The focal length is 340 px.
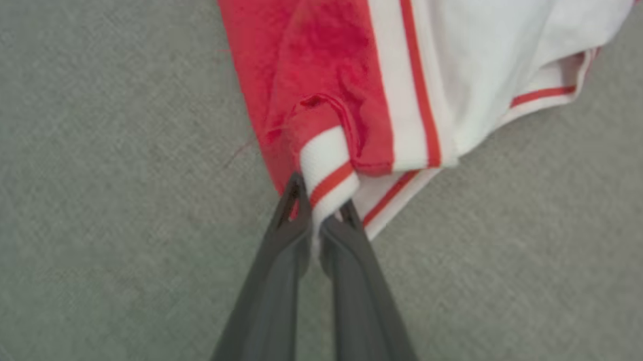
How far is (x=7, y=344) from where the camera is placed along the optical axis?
4.63 inches

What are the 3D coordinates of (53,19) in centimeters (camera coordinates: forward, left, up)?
(13.9, 12.1, 7.3)

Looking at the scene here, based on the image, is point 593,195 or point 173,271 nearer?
point 173,271

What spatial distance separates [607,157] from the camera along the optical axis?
0.485 ft

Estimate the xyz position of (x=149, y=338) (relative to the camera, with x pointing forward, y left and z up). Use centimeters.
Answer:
(11.7, 6.0, -5.5)

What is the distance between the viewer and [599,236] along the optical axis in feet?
0.452

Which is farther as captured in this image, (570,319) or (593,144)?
(593,144)

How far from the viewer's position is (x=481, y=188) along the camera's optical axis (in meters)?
0.136

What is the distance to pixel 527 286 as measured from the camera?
129 mm

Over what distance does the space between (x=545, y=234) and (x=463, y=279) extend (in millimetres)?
41

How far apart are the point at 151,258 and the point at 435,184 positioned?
0.112 m

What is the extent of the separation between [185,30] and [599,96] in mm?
198

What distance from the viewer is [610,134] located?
0.151m

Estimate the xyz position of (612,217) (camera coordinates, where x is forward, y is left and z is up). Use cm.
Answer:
(14.1, -12.6, -1.6)

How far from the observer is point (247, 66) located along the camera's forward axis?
13.3cm

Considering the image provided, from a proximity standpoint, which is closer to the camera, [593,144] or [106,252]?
[106,252]

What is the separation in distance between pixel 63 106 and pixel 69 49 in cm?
2.7

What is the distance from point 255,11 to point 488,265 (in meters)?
0.138

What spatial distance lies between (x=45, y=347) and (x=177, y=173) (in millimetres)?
78

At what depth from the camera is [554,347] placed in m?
0.125

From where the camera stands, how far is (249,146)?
0.132m
